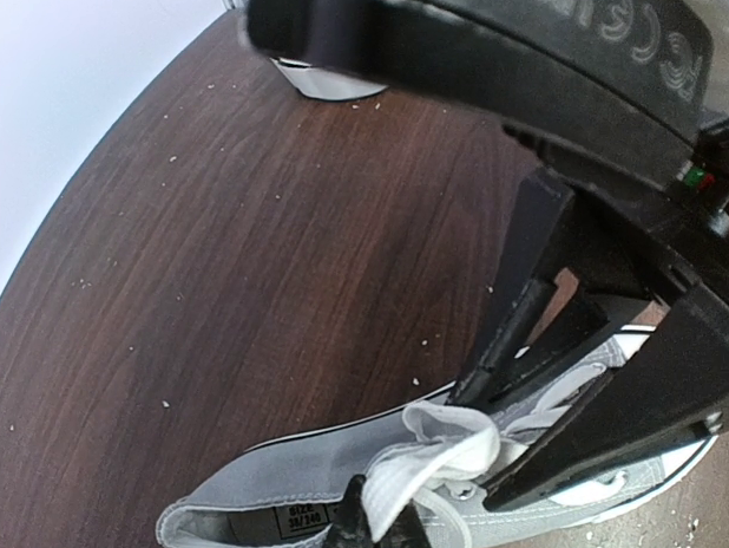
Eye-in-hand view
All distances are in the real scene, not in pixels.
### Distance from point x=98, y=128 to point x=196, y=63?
14.9 cm

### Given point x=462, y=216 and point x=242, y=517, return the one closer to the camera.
point x=242, y=517

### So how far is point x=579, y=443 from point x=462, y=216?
18.7 cm

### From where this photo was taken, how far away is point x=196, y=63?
43.0 cm

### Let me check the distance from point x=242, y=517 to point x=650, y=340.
17.7 cm

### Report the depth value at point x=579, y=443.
7.1 cm

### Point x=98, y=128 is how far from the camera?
40.1 cm

